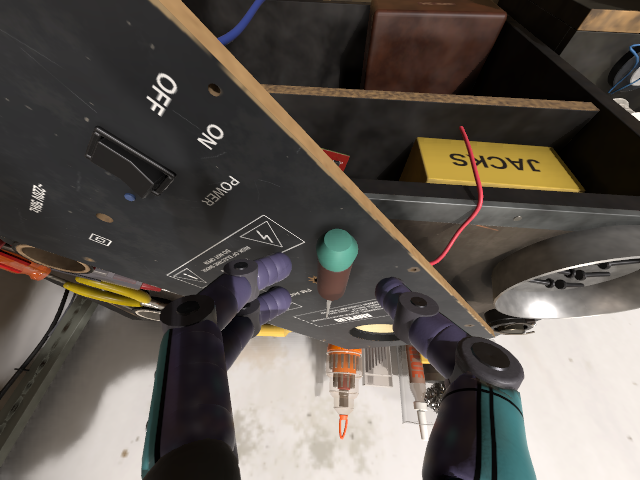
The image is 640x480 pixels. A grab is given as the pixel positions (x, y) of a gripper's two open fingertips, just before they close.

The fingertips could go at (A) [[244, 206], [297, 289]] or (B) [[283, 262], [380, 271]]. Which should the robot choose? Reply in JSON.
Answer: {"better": "B", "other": "misses"}

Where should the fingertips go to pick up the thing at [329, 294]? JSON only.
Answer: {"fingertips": [[293, 256], [373, 261]]}

